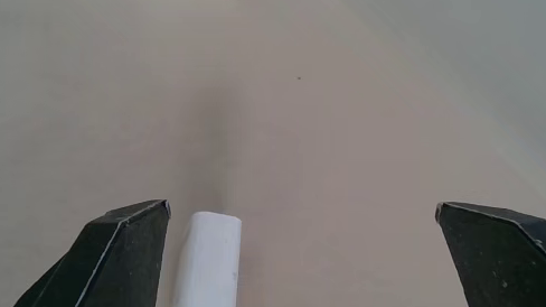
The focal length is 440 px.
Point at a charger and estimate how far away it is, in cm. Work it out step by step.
Position in the image: (204, 275)
Endpoints: (175, 287), (236, 297)
Span in the image = √((236 - 175)² + (297 - 287)²) = 62 px
Actual span ≈ 2.5 cm
Distance = focal length × actual span / span in the image = 440 × 2.5 / 62 = 17.7 cm
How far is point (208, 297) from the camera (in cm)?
18.0
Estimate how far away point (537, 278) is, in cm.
6.9
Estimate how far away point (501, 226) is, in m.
0.078
